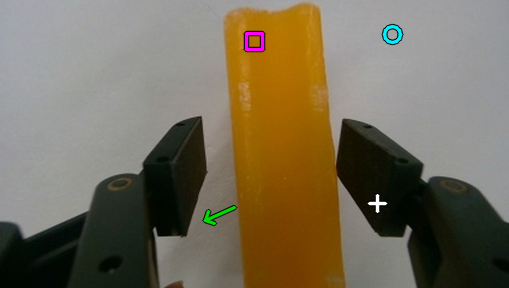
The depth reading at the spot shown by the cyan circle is 0.143 m.
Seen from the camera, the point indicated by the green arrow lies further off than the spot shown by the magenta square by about 0.060 m.
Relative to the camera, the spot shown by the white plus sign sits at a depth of 0.079 m.
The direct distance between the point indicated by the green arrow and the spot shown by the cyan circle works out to 0.144 m.
